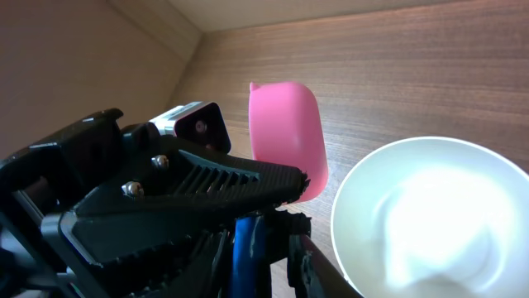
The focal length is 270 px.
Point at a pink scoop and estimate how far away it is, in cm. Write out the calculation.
Location: (283, 112)
Edge pixels: (251, 145), (322, 135)
Size in pixels = √((322 - 251)² + (145 - 135)²) = 72 px
Physical size ≈ 3.6 cm
Depth = focal length · physical size / size in pixels = 270 · 3.6 / 72 = 13.5 cm
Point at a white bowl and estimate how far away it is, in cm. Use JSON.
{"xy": [431, 216], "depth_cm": 28.7}
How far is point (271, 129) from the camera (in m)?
0.13
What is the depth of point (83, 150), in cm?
11.2
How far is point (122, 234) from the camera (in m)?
0.09
